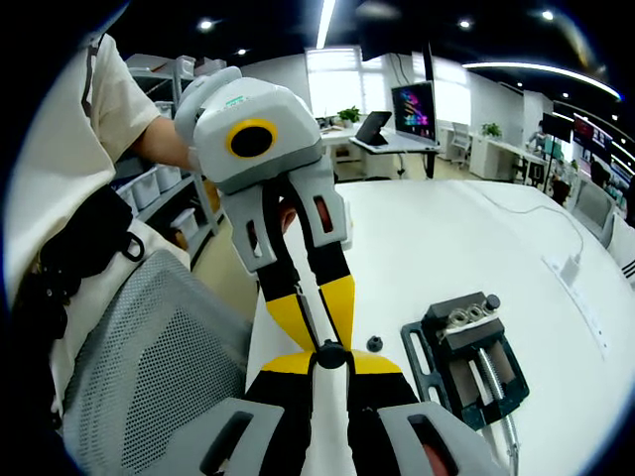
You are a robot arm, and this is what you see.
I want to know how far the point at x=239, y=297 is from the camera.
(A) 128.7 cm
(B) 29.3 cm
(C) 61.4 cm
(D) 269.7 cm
A
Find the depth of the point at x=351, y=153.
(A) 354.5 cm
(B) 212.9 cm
A
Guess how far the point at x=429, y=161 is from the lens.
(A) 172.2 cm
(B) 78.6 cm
B
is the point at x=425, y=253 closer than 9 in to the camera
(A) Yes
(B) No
B
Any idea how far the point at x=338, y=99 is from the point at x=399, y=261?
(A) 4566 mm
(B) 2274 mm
A
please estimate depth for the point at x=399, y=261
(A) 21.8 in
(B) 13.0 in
B
